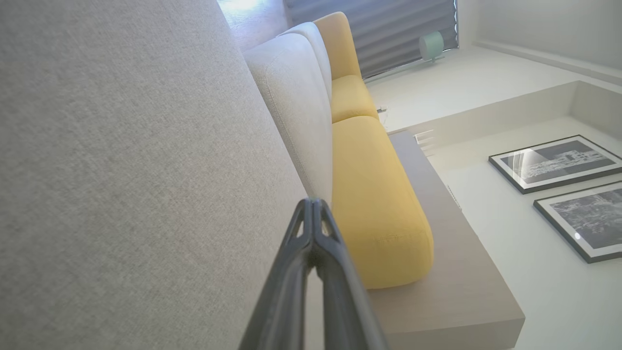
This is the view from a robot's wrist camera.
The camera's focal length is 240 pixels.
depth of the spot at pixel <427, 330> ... 0.80 m
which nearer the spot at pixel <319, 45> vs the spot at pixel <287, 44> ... The spot at pixel <287, 44>
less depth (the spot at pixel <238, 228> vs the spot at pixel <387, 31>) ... The spot at pixel <238, 228>
